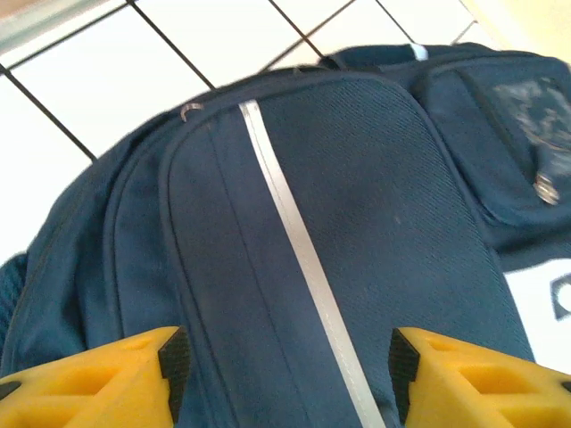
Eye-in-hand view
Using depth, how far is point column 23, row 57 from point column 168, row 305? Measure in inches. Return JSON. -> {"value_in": 7.8}
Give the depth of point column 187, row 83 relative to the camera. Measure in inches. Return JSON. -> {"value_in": 10.4}
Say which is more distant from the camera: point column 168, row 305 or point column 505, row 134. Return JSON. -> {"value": "point column 505, row 134"}
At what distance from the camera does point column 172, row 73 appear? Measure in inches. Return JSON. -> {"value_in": 10.3}
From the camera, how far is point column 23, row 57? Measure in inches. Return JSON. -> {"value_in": 9.0}
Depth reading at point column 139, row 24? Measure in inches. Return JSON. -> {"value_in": 10.2}
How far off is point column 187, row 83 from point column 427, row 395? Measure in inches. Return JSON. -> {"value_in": 10.1}
